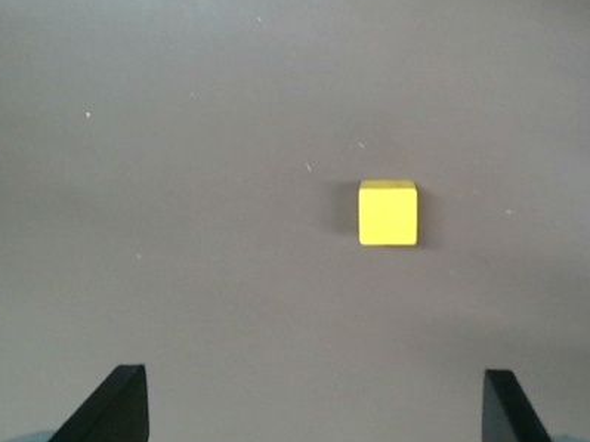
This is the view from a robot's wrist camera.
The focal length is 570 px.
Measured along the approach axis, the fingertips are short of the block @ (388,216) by 13.0 inches.
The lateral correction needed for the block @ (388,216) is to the right.
